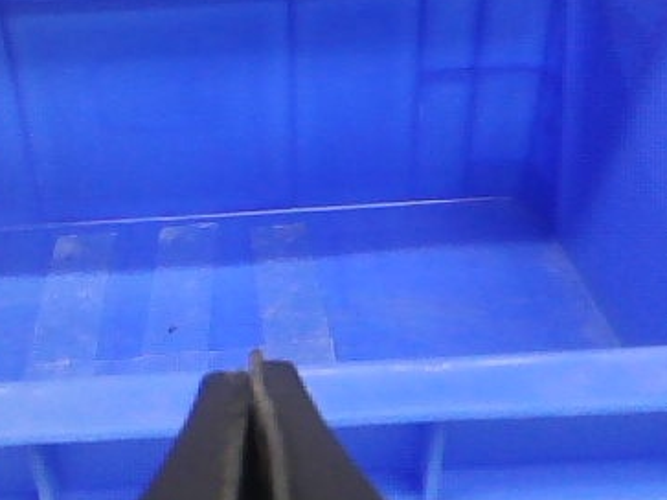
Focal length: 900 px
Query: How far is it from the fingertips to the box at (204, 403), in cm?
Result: 1.9 cm
